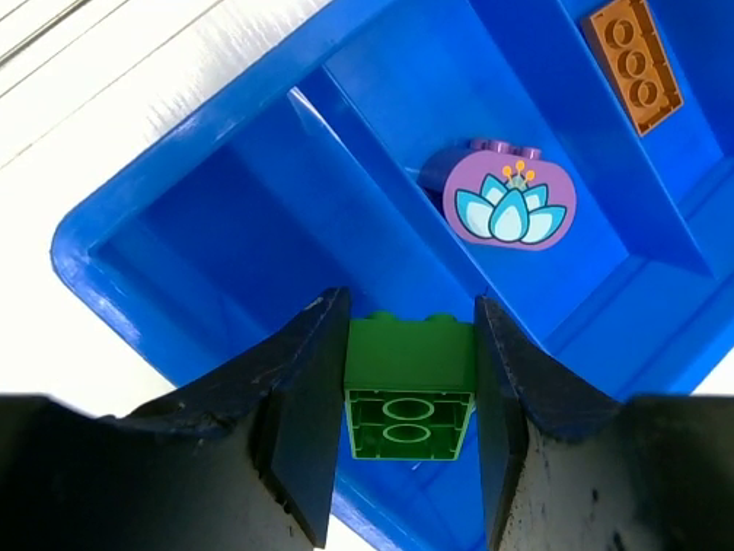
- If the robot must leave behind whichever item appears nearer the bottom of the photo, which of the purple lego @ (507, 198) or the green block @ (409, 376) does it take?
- the purple lego
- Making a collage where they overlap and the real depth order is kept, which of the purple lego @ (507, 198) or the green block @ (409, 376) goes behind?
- the purple lego
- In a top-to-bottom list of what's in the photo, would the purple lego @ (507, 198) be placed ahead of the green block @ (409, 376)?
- yes
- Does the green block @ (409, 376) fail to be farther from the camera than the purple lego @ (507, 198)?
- yes
